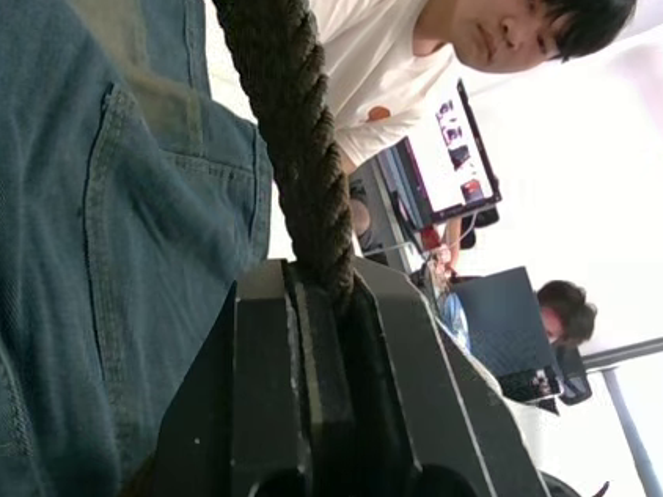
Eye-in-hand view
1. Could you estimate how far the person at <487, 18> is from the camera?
34.8 in
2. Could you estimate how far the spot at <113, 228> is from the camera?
11.2 in
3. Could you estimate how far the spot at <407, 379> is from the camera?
2.5 in
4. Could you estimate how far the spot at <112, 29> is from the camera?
14.0 in
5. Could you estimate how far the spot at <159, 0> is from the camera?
16.6 in
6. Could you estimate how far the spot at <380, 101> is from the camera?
38.9 in
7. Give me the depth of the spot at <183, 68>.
16.7 in
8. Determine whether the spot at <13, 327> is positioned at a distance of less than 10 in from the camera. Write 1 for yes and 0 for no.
1
